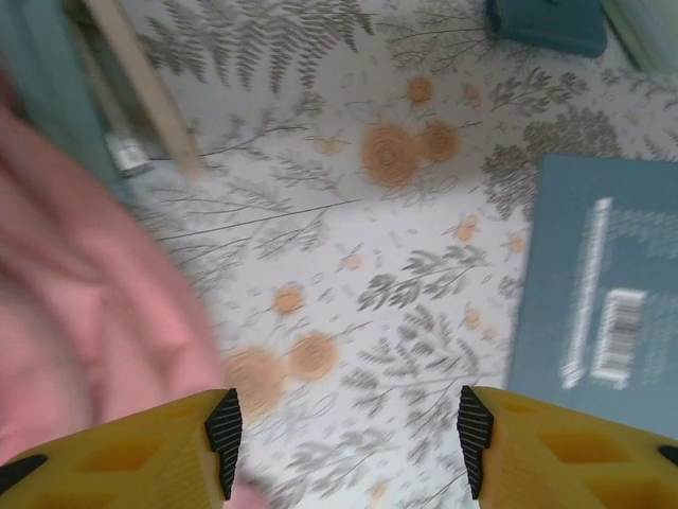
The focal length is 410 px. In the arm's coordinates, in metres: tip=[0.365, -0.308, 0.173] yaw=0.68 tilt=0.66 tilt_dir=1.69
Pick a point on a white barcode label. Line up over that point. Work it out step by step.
White barcode label: pixel (618, 336)
Where the gripper would land: (244, 339)
Gap right in the image: about 0.097 m
Gap up in the image: about 0.010 m
Image right, in the arm's axes = (cos(yaw), sin(yaw)) = (cos(0.68), sin(0.68)) = (0.778, 0.629)
Image up, in the arm's axes = (-sin(yaw), cos(yaw)) = (-0.629, 0.778)
Move = gap right * image right + gap up * image up = 0.097 * (0.778, 0.629) + 0.010 * (-0.629, 0.778) = (0.069, 0.069) m
Goal = tip + move = (0.365, -0.308) + (0.069, 0.069) = (0.434, -0.239) m
Distance to move = sqrt(0.069^2 + 0.069^2) = 0.098 m
Lined up before moving (within 0.02 m)? 0.098 >= 0.02, so no
